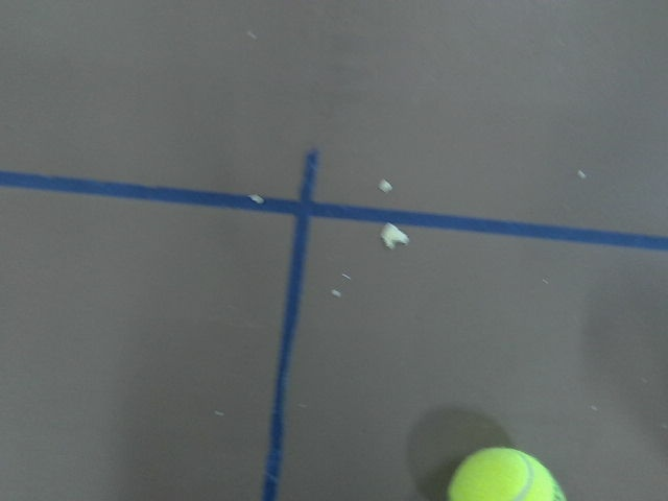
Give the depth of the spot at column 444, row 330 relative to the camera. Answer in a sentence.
It's roughly 32.7 cm from the lens.

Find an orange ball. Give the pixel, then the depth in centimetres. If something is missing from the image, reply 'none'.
none

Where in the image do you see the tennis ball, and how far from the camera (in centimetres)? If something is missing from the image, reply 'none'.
column 506, row 477, 29.3 cm

